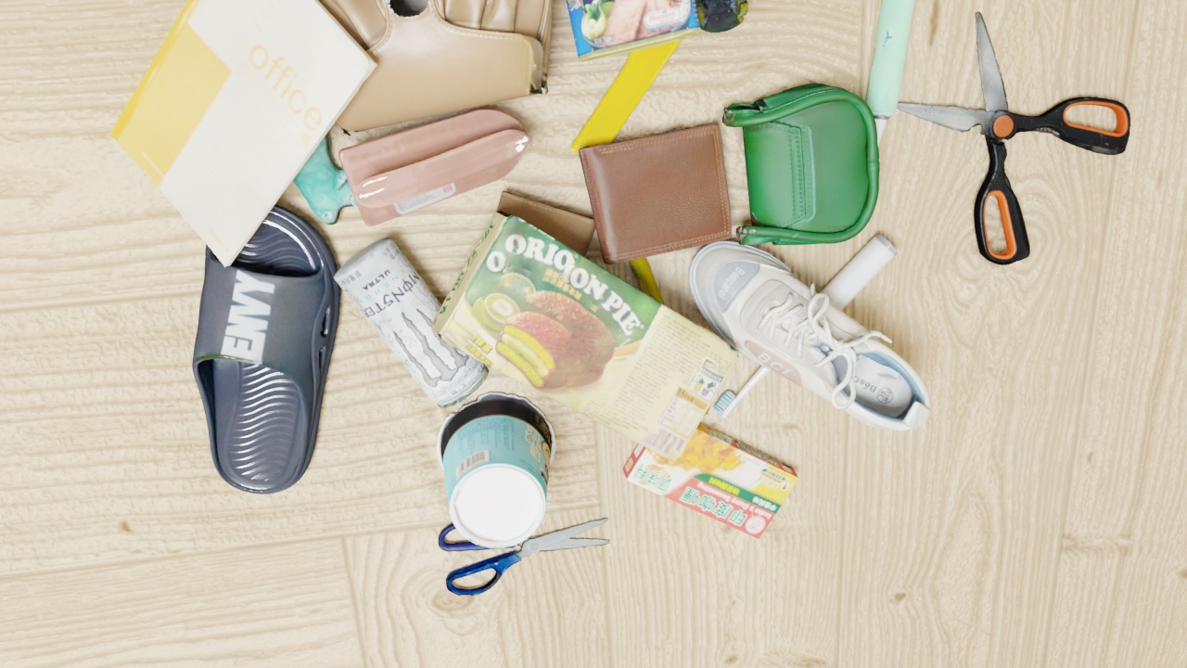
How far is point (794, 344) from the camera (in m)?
0.689
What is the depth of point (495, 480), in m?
0.692
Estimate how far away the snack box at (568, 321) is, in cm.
71.4
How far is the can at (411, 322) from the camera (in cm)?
72.5
